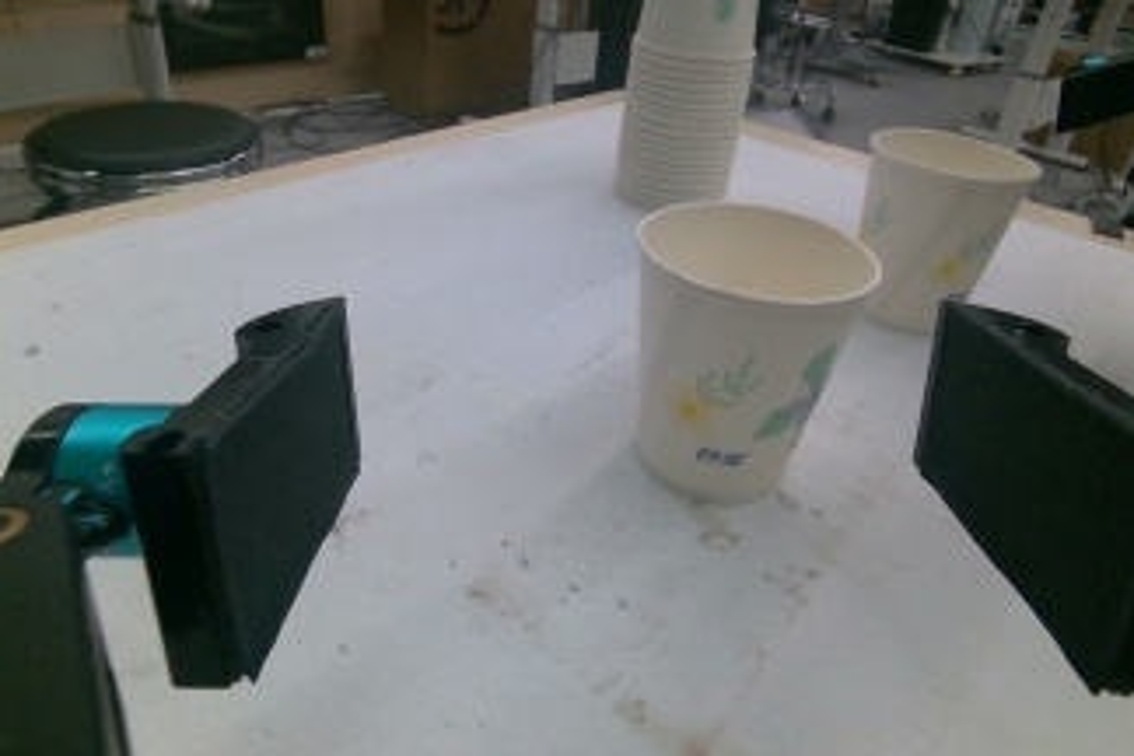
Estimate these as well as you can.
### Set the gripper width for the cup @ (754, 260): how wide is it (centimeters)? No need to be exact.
about 6 centimeters

